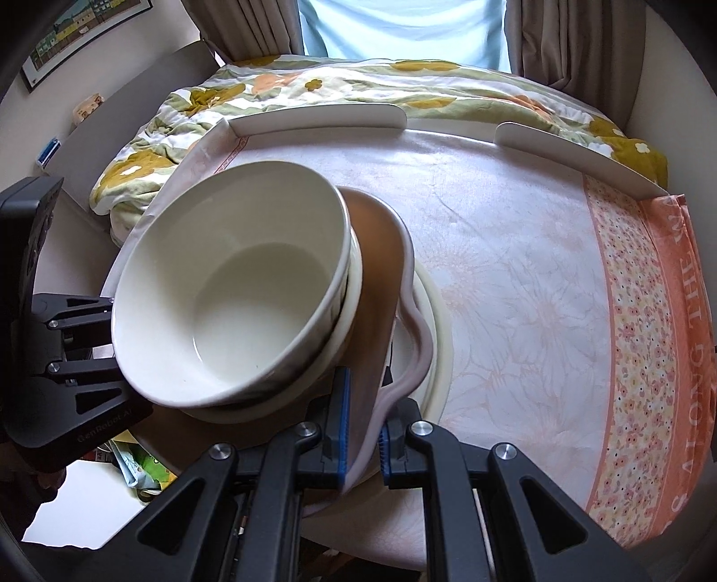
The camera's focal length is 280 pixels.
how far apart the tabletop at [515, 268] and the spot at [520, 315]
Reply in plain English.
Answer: Going straight from the tabletop at [515, 268] to the spot at [520, 315] covers 3.9 cm.
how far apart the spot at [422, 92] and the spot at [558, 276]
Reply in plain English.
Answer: Going straight from the spot at [422, 92] to the spot at [558, 276] covers 79.5 cm.
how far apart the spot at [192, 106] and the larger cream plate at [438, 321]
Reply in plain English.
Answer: Going straight from the spot at [192, 106] to the larger cream plate at [438, 321] covers 125.6 cm.
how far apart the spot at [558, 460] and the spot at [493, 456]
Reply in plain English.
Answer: Going straight from the spot at [558, 460] to the spot at [493, 456] covers 12.5 cm.
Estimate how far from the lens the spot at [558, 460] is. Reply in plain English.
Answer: Relative to the camera, the spot at [558, 460] sits at a depth of 12.3 cm.
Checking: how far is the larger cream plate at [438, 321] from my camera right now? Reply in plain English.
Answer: The distance from the camera to the larger cream plate at [438, 321] is 14.2 cm.
